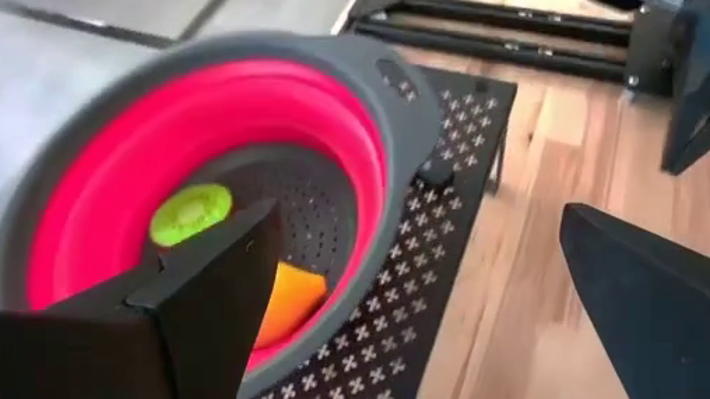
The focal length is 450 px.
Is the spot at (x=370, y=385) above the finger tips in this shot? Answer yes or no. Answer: No.
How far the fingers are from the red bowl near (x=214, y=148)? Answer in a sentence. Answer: The red bowl near (x=214, y=148) sits 0.225 meters from the gripper's fingertips.
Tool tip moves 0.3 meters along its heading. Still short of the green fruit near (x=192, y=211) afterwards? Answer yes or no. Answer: No
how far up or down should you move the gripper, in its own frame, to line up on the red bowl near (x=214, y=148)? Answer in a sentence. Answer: In gripper coordinates, the vertical correction needed to align with the red bowl near (x=214, y=148) is 0.044 meters down.
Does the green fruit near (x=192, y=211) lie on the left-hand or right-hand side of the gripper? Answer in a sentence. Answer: To line up with the green fruit near (x=192, y=211), the gripper must shift left.
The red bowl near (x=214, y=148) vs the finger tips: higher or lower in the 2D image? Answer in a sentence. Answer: The red bowl near (x=214, y=148) is higher in the 2D image.
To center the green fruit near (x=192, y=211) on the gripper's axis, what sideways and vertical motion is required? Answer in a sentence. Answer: In the gripper frame, pointing the fingers straight at the green fruit near (x=192, y=211) calls for a shift of 0.121 meters left and 0.065 meters down.
